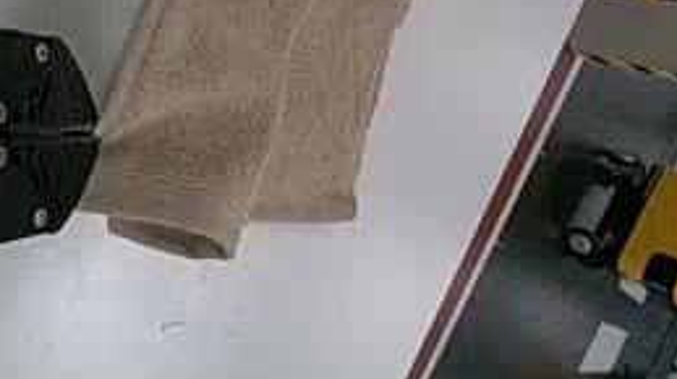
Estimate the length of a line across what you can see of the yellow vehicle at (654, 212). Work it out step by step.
True span ≈ 70.2 cm
Opposite edges: (626, 276), (674, 171)
Apparent span = √((674 − 626)² + (276 − 171)²) = 115 px
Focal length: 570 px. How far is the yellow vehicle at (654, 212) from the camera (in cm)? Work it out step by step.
Depth = focal length × true span / apparent span = 570 × 70.2 / 115 = 347.9 cm
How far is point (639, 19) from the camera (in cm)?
214.8
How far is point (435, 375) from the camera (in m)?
2.96
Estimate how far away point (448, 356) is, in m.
3.00
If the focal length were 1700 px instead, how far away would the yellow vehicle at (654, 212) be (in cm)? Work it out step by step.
Depth = focal length × true span / apparent span = 1700 × 70.2 / 115 = 1037.7 cm
